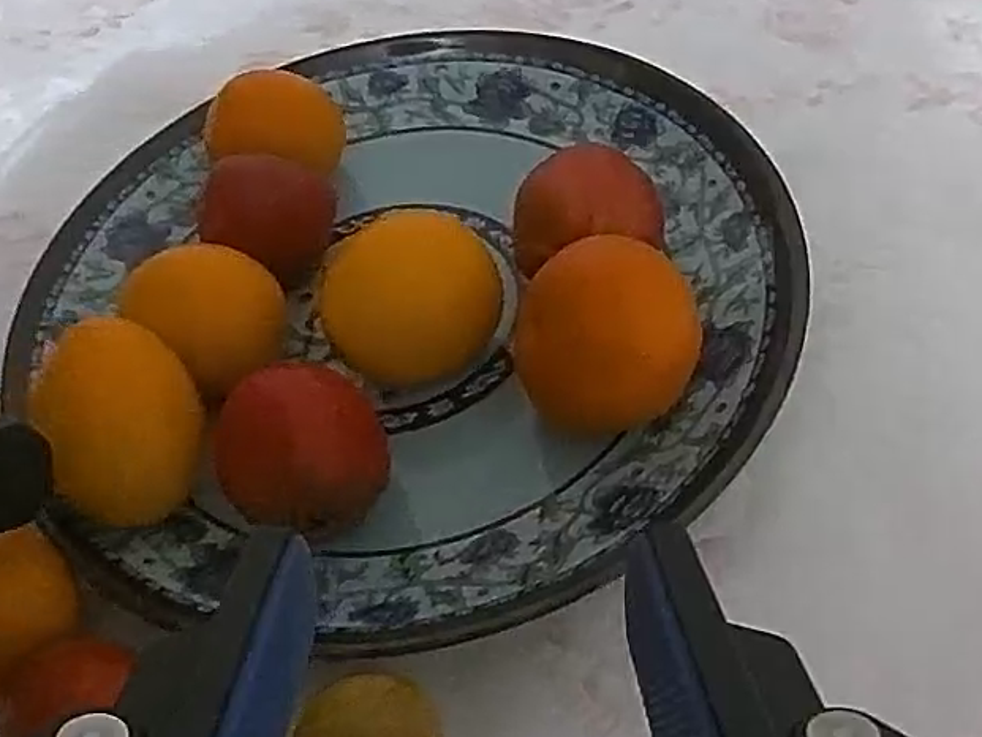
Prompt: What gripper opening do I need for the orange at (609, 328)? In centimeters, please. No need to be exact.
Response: About 3 cm.

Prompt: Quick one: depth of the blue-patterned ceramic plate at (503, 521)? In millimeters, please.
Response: About 174 mm.

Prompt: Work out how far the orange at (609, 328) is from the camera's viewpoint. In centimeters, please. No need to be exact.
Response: About 17 cm.

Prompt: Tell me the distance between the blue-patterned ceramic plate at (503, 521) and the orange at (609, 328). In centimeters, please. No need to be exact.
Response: About 4 cm.

